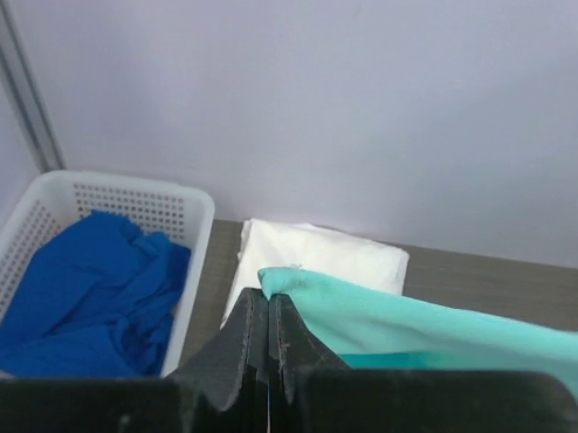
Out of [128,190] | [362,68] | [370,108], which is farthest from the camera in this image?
[128,190]

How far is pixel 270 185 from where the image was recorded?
694mm

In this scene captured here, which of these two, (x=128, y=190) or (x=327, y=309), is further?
(x=128, y=190)

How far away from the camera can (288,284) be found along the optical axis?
15.3 cm

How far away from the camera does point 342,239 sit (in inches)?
28.12

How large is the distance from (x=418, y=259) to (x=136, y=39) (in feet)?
1.747

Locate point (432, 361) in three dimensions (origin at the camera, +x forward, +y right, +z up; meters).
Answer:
(0.158, 0.050, -0.050)

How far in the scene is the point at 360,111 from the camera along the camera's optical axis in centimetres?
58.2

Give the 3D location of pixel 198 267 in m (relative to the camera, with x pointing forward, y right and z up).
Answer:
(0.580, -0.116, -0.065)

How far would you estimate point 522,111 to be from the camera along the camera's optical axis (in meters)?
0.565

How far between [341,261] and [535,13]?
381 millimetres

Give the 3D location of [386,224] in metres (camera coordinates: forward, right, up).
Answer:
(0.745, 0.157, -0.013)

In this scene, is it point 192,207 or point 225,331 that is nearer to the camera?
point 225,331

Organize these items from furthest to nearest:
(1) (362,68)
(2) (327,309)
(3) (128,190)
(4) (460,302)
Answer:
(4) (460,302) > (3) (128,190) > (1) (362,68) > (2) (327,309)

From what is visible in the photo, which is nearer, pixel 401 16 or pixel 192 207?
pixel 401 16

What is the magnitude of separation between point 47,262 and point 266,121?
0.341 m

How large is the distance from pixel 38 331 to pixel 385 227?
1.705 feet

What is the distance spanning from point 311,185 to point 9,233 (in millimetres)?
415

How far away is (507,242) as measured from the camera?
76.1 centimetres

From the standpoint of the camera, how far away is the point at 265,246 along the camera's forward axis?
0.680 metres

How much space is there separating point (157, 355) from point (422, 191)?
0.433 metres

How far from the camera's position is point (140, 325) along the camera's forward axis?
551 millimetres

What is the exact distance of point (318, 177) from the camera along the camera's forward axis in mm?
674
